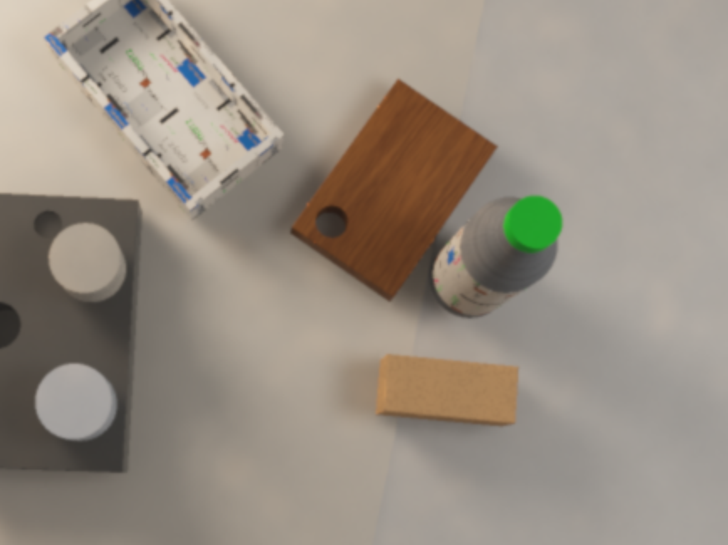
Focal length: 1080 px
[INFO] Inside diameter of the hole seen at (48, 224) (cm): 1.9 centimetres
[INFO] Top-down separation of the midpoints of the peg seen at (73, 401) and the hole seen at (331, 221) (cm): 21.0 centimetres
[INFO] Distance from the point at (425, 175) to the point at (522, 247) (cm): 16.9 centimetres
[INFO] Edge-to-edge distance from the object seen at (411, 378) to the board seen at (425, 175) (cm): 4.1 centimetres
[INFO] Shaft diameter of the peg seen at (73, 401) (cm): 4.7 centimetres
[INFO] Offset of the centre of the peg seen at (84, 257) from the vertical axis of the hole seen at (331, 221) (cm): 16.6 centimetres
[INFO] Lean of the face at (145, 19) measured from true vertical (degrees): 89 degrees
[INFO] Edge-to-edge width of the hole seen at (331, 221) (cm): 2.3 centimetres
